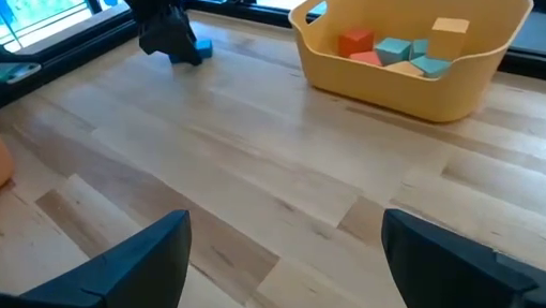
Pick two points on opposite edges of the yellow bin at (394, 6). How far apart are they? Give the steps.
Real size ≈ 18.1 cm
Opposite edges: (297, 39), (501, 58)
Size in pixels = √((501 - 297)² + (58 - 39)²) = 205 px
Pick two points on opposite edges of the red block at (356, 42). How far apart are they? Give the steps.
Real size ≈ 4.0 cm
Opposite edges: (338, 42), (373, 42)
Size in pixels = 373 - 338 = 35 px
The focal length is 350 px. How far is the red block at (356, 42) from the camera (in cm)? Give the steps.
Distance = focal length × real size / size in pixels = 350 × 4.0 / 35 = 40.0 cm
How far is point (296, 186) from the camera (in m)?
0.302
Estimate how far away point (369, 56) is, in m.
0.377
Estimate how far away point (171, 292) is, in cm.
9.0
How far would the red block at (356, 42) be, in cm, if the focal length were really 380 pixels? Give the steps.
Distance = focal length × real size / size in pixels = 380 × 4.0 / 35 = 43.4 cm
